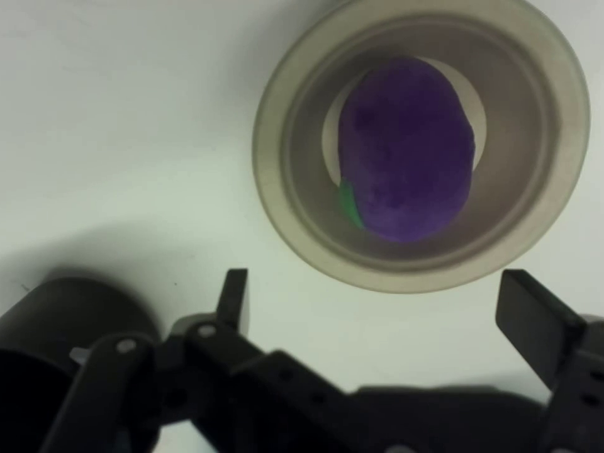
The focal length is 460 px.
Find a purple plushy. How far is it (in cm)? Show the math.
Position in the image: (405, 128)
Edge pixels: (341, 181), (468, 120)
Span in pixels = √((468 − 341)² + (181 − 120)²) = 141 px
True span ≈ 6.3 cm
Distance from the camera = focal length × true span ÷ span in pixels = 460 × 6.3 ÷ 141 = 20.6 cm
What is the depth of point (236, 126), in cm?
26.3
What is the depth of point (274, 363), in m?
0.10
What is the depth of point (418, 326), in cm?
31.5
